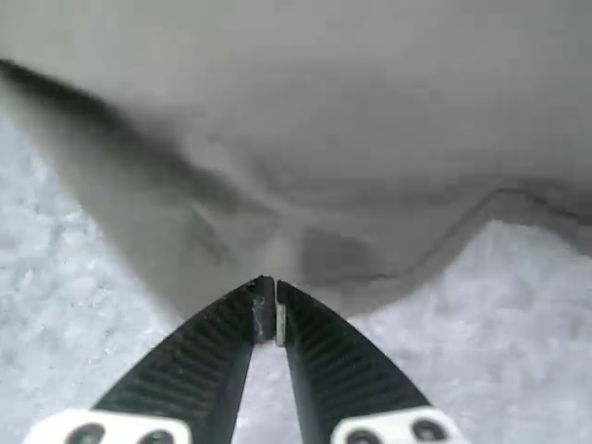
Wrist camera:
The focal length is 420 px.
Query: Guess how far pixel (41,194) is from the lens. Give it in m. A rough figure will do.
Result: 0.15
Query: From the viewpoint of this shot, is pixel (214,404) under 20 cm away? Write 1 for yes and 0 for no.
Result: 1
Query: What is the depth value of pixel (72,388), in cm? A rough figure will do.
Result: 19
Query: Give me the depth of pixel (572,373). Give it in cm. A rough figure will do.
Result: 17
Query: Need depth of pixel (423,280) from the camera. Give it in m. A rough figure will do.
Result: 0.16
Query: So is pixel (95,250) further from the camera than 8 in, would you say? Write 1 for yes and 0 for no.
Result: 0
